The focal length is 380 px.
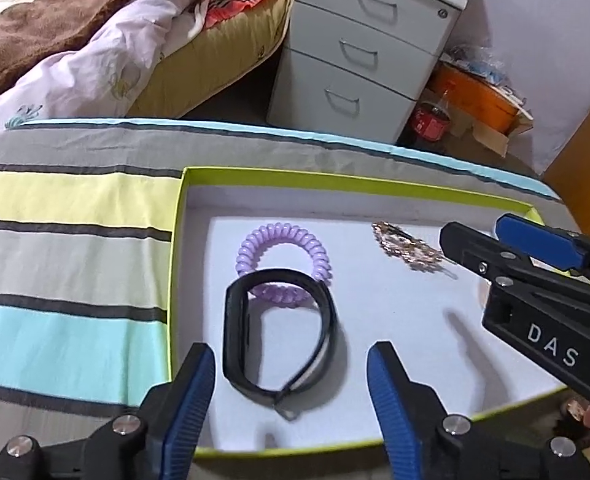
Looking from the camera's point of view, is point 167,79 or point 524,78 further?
point 524,78

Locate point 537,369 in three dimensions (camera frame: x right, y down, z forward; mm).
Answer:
(172, 89, 215)

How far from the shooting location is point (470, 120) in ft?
3.427

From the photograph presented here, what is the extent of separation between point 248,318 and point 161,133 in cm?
16.6

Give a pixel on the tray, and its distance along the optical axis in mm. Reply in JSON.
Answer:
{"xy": [360, 189], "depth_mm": 239}

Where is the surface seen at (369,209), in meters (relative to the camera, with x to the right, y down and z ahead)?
(0.050, -0.021, 0.251)

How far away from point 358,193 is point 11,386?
231 millimetres

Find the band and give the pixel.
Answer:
(277, 338)

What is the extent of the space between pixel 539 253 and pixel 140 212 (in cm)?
23.2

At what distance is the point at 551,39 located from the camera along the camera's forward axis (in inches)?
37.16

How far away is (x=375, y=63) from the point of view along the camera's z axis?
34.06 inches

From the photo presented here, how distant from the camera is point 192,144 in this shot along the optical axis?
0.264 meters

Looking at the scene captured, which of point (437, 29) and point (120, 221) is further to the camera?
point (437, 29)

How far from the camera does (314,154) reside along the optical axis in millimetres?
288

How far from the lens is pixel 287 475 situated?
14.9 cm

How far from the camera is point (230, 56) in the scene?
0.758 metres

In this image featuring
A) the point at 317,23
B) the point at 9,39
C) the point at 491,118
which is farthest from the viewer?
the point at 491,118

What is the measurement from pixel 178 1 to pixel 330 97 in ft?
1.679

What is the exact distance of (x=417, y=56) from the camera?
0.809 meters
